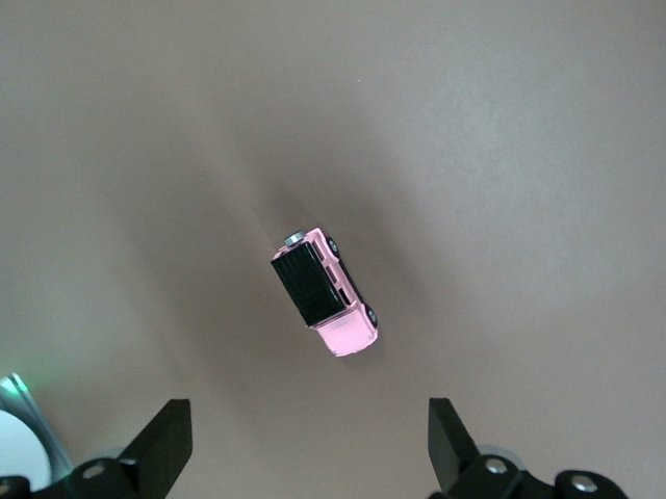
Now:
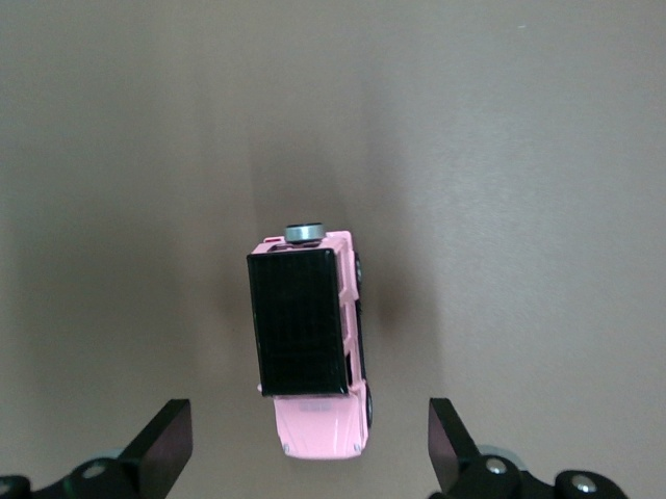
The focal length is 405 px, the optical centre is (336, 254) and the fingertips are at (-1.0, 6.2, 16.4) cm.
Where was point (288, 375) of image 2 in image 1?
[314, 311]
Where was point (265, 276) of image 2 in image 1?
[282, 268]
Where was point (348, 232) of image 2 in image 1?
[317, 228]
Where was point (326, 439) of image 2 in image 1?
[352, 340]
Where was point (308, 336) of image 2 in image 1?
[314, 288]
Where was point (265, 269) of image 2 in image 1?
[281, 265]
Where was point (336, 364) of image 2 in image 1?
[334, 296]
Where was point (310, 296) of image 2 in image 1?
[307, 268]
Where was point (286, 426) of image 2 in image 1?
[330, 341]
